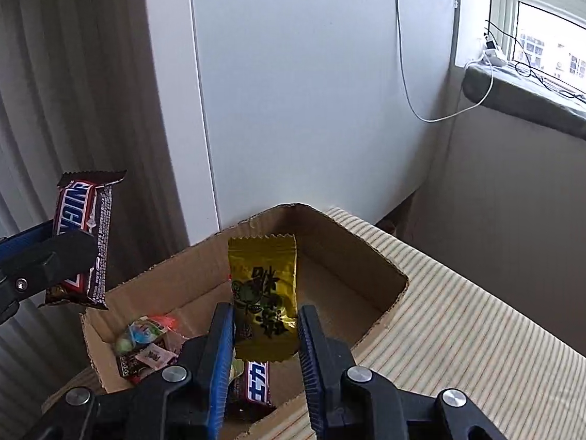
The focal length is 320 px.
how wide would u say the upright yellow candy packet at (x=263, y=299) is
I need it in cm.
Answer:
2.3 cm
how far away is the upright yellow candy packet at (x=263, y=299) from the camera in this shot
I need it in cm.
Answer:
11.3 cm
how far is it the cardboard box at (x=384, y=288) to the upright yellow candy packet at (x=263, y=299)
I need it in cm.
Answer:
21.6 cm
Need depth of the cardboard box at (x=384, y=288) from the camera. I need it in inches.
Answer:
11.4 in
